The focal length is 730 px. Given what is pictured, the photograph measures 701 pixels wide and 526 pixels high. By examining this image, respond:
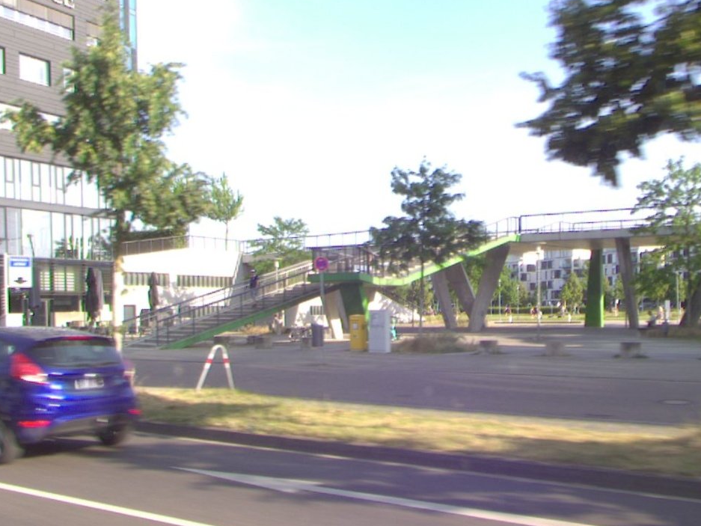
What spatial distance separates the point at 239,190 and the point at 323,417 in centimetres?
6145

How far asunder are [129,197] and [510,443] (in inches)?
298

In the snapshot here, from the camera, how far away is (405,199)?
30.0 meters

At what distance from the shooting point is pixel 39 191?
1994 inches

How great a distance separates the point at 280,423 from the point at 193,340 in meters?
24.2

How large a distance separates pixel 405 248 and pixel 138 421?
1994 cm

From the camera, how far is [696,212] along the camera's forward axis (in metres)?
38.0

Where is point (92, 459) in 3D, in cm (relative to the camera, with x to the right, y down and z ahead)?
(-290, 214, 838)

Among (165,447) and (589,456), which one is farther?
(165,447)

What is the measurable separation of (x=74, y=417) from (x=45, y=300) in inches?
1750

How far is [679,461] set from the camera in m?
6.90

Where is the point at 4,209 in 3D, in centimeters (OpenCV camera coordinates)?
(-2196, -315, 4907)

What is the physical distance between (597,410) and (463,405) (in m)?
2.50

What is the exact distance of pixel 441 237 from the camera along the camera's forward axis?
26.5 m

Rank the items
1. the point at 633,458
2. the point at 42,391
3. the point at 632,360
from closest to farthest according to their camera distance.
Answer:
the point at 633,458 < the point at 42,391 < the point at 632,360

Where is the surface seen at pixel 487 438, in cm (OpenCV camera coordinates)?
(161, 197, 839)

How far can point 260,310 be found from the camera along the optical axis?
35.8 metres

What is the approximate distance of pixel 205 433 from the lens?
9.74 metres

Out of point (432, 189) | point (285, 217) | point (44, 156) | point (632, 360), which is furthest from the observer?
point (285, 217)

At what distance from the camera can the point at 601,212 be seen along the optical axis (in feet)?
149

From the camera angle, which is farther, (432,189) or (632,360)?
(432,189)

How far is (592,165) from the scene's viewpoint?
9110 millimetres
